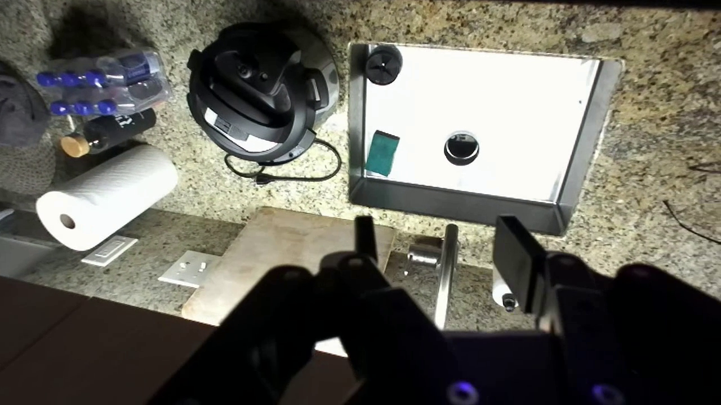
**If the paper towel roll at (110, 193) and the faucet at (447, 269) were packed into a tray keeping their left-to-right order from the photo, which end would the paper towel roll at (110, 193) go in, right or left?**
Left

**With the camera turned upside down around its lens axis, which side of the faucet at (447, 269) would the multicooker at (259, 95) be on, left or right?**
Right

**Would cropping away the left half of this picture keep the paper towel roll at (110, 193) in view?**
No

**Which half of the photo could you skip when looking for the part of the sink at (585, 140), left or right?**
Left

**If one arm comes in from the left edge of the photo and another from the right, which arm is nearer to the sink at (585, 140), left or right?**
Right

